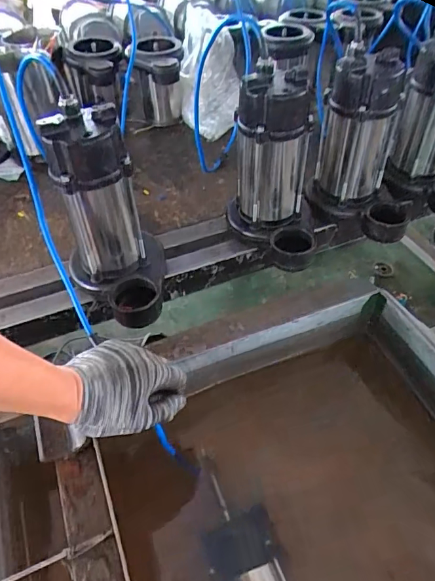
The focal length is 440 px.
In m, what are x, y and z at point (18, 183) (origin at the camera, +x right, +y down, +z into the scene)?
(-0.399, -0.213, 0.876)

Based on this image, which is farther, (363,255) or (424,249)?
(363,255)

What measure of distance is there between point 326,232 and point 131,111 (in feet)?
1.990

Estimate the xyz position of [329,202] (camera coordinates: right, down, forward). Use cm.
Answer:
(18.7, -14.5, 72.8)

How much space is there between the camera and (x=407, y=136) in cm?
76.3

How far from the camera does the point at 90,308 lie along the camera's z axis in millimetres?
641

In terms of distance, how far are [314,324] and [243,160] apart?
0.262m

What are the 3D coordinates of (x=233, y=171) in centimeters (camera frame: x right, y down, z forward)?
(3.1, -22.7, 83.6)

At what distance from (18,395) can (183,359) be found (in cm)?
23.3

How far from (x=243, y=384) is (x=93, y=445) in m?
0.288

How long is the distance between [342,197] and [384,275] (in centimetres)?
125.4

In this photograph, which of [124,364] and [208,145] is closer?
[124,364]

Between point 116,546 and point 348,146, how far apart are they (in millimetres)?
613

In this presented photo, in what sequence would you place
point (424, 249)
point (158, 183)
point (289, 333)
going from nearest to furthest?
point (289, 333) → point (158, 183) → point (424, 249)

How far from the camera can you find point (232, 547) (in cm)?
52.8

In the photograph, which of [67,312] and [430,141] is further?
[430,141]

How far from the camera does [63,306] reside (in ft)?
2.044

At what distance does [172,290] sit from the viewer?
2.237 feet

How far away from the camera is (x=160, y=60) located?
0.900m

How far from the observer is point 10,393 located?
0.365 metres

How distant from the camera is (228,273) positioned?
0.715 metres

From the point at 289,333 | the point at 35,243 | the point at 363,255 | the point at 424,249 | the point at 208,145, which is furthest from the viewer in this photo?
the point at 363,255

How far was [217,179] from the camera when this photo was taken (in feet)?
2.722
